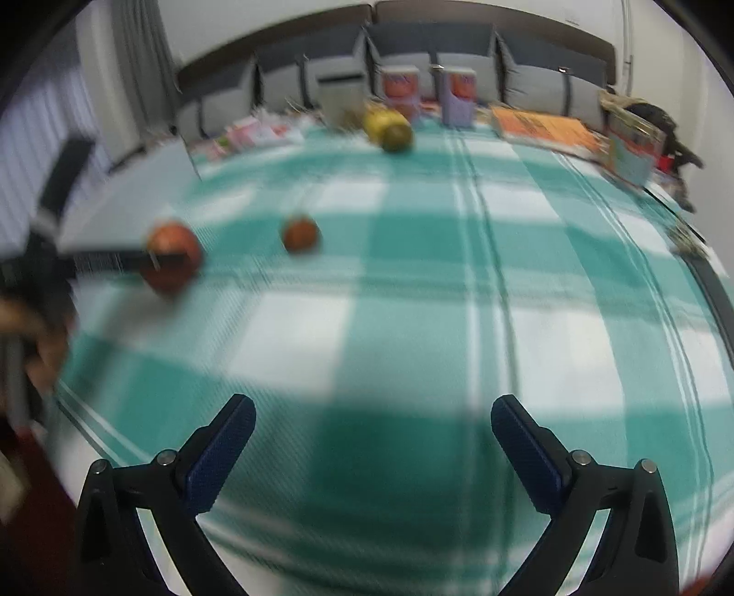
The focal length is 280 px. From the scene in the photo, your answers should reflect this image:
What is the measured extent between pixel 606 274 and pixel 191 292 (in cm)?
35.1

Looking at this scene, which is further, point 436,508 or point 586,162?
point 586,162

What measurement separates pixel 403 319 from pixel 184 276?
0.186 m

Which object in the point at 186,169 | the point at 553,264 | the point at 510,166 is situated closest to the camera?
the point at 553,264

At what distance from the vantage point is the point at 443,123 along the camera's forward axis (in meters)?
0.410

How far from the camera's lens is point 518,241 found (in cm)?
20.2

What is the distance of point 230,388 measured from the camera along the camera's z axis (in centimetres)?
15.1

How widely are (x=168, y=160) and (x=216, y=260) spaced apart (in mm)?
298

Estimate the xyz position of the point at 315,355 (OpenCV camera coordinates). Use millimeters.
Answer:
(-32, 23, 161)

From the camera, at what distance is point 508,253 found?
19.5 cm

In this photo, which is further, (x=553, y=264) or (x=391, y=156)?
(x=391, y=156)

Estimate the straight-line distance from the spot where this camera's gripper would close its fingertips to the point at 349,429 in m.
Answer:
0.024

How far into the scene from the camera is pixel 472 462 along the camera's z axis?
0.114m

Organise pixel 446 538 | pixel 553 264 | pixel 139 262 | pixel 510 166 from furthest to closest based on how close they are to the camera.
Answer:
pixel 510 166
pixel 553 264
pixel 139 262
pixel 446 538

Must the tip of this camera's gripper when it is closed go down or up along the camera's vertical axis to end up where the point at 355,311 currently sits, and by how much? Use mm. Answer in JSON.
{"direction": "up", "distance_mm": 39}

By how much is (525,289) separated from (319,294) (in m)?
0.142

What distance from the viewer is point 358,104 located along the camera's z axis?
0.391 m

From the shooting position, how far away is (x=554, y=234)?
0.669 feet

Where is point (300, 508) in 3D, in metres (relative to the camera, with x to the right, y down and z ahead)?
(-0.034, 0.091, 0.108)

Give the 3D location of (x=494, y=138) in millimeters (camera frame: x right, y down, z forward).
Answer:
(205, -295, 371)

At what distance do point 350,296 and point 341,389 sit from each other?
6.5 cm

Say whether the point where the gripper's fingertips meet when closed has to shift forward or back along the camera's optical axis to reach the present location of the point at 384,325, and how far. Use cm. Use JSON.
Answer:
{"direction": "forward", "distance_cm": 3.9}

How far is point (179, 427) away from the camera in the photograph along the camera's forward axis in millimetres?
135

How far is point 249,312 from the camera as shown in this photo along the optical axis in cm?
18.7

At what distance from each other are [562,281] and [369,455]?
0.175 m

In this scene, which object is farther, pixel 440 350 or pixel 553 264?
pixel 553 264

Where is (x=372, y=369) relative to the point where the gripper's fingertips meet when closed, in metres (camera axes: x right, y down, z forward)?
(0.000, -0.007, 0.022)
